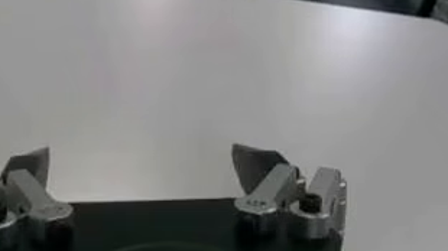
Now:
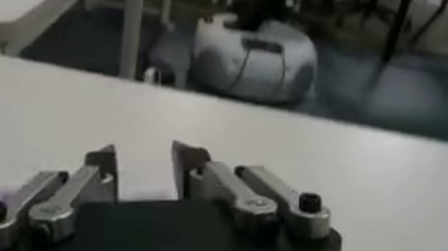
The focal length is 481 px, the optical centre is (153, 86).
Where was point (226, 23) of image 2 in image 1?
out of view
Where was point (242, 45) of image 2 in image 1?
out of view
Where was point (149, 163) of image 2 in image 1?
[81, 8]
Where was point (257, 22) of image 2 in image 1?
out of view
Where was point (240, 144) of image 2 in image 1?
out of view
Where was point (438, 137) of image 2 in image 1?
hidden
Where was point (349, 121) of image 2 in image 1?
hidden
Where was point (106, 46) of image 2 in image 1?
out of view
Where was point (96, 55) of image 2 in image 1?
out of view
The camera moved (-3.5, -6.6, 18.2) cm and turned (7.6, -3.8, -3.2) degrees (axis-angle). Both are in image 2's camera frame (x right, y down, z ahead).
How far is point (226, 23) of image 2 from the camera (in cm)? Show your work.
Same point in image 1: out of view, so can't triangulate
Depth ≈ 226.1 cm
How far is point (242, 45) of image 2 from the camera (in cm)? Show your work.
Same point in image 1: out of view, so can't triangulate
Depth ≈ 204.6 cm
